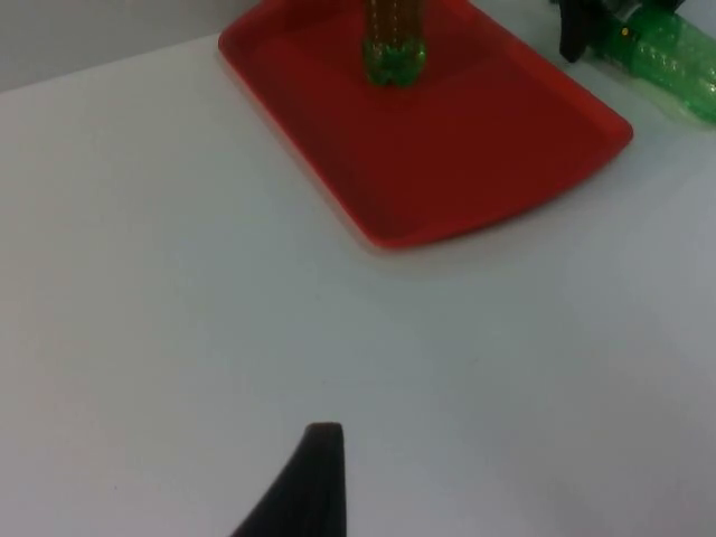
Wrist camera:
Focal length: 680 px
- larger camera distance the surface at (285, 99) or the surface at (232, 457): surface at (285, 99)
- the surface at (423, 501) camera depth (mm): 401
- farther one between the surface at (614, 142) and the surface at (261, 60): surface at (261, 60)
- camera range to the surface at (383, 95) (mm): 646
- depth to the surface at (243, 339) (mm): 479
